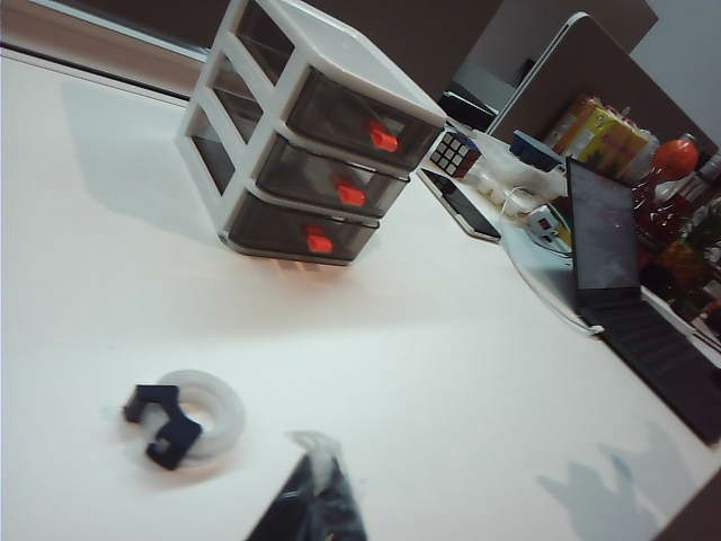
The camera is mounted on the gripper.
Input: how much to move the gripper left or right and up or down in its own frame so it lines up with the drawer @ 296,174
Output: Left: 0.047 meters and down: 0.038 meters
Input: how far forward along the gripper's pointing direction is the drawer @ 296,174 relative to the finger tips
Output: 0.293 meters
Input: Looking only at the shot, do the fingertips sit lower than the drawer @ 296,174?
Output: Yes
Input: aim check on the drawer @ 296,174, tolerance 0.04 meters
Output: No
